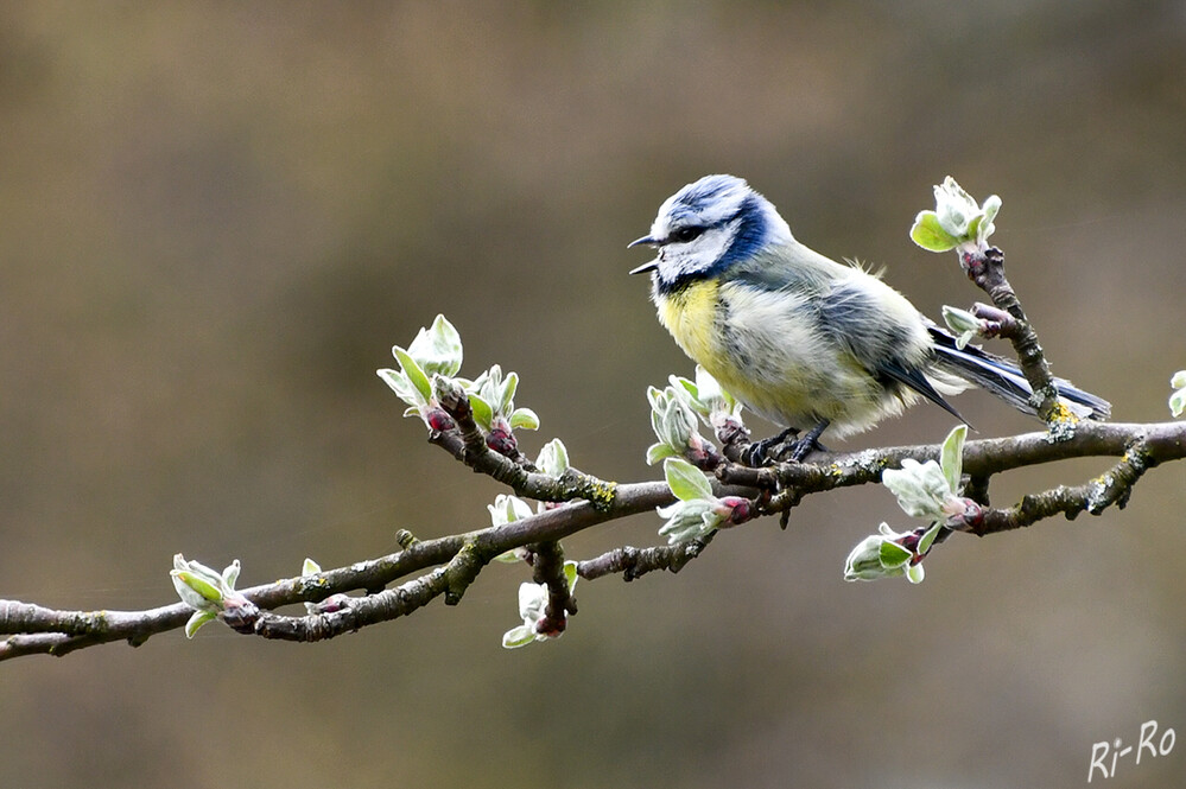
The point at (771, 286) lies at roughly 38.8 centimetres from the camera.
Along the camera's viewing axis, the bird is 37.8 centimetres out.
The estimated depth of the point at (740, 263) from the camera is 39.7 centimetres.
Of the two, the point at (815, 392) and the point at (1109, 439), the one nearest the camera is the point at (1109, 439).
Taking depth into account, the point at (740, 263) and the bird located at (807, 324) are 2.7 centimetres apart.
